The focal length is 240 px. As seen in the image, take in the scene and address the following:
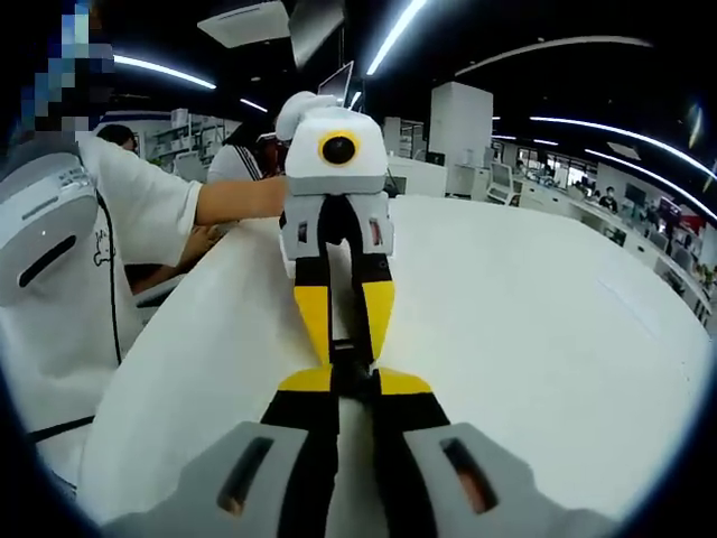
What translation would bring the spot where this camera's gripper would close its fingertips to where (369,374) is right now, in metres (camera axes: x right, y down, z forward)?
(-0.005, 0.004, 0.000)

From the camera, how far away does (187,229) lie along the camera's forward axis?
288 millimetres

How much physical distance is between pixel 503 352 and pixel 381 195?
0.162m

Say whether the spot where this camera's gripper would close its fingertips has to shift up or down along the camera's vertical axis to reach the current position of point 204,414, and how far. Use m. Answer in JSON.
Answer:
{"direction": "down", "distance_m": 0.022}

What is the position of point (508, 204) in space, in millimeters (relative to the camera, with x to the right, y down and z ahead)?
(2036, -913, 2676)

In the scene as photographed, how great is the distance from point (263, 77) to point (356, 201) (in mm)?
6015

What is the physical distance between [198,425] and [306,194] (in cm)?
18.1

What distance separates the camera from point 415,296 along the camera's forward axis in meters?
0.213

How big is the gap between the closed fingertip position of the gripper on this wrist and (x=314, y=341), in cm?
4.2

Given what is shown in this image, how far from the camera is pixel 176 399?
9.3 cm

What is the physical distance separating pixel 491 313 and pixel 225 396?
21.9cm

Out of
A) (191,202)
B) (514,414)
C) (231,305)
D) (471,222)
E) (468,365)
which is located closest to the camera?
(514,414)

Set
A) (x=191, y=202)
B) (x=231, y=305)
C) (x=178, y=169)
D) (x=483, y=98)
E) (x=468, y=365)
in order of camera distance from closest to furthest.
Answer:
(x=468, y=365), (x=231, y=305), (x=191, y=202), (x=178, y=169), (x=483, y=98)

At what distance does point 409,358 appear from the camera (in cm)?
14.7

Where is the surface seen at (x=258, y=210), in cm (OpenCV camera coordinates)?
(-14.0, -8.7, 30.6)

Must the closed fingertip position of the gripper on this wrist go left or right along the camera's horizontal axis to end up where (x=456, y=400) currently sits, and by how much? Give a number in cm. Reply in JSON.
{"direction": "right", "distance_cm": 4.6}

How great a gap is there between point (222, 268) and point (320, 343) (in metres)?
0.162

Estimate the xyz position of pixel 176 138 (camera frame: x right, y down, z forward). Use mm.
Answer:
(-4427, -3252, 3823)

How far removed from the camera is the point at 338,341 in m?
0.152

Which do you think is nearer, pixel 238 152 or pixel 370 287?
pixel 370 287

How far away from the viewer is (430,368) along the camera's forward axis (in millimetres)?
139

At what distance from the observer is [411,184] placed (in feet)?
6.983

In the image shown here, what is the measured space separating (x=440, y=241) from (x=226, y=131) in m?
6.389

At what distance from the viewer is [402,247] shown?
312 millimetres

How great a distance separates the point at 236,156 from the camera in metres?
1.114

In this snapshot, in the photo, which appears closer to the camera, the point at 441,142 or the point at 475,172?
the point at 475,172
